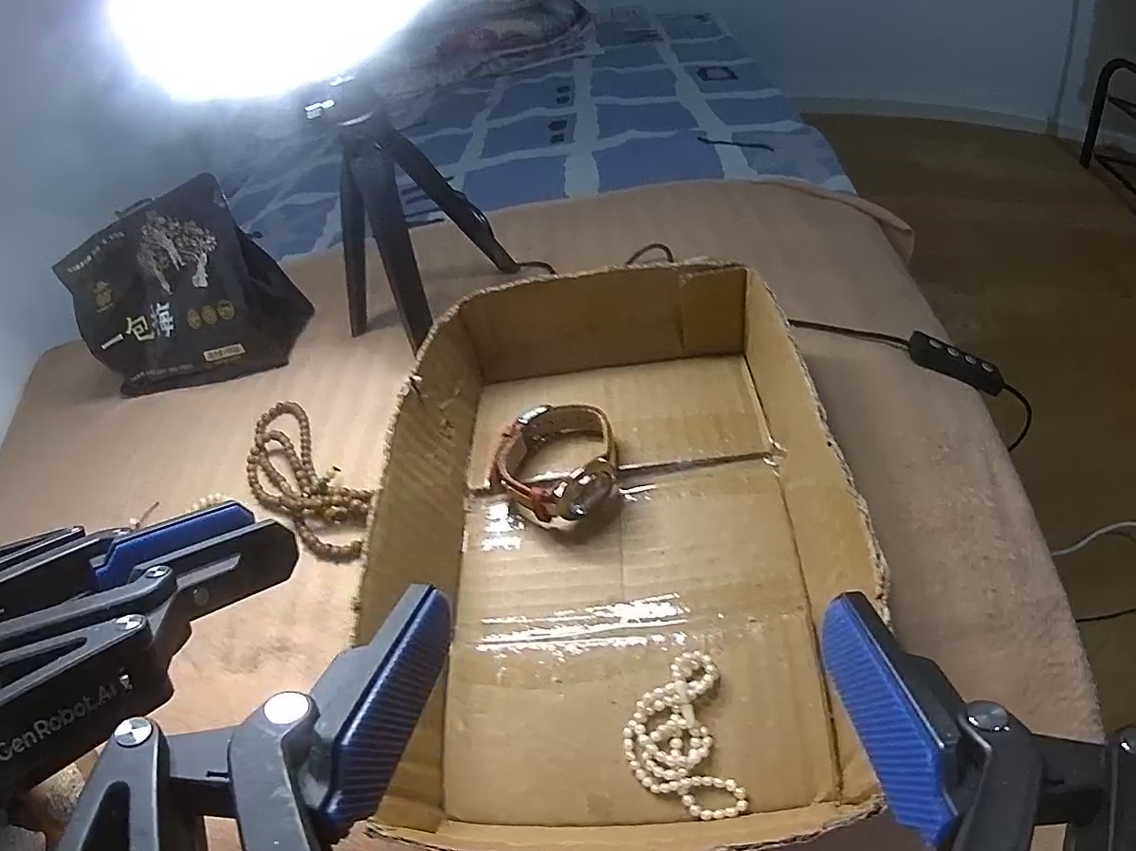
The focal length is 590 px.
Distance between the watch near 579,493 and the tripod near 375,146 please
0.227 metres

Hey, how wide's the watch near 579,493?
0.060 metres

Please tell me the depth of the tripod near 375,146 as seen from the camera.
0.280 metres

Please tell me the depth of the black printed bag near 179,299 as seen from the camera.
0.355 metres

